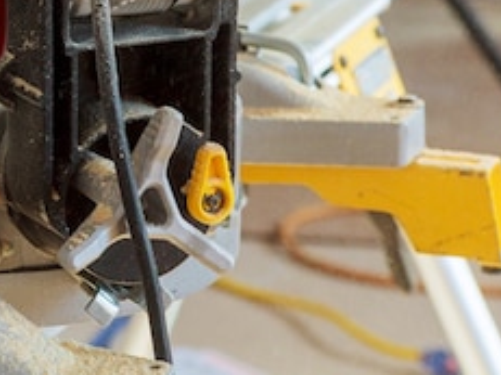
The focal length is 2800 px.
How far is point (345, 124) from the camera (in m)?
1.854
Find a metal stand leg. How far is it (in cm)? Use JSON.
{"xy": [493, 53], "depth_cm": 376.1}
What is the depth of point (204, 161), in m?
1.561
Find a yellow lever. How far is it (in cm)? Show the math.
Location: (211, 185)
Endpoints: (209, 226), (213, 144)
Size in pixels = √((213 − 209)² + (226 − 144)²) = 82 px
Real size ≈ 4.6 cm
Depth = focal length × real size ÷ size in pixels = 2800 × 4.6 ÷ 82 = 157.1 cm
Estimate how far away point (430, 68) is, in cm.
415.0
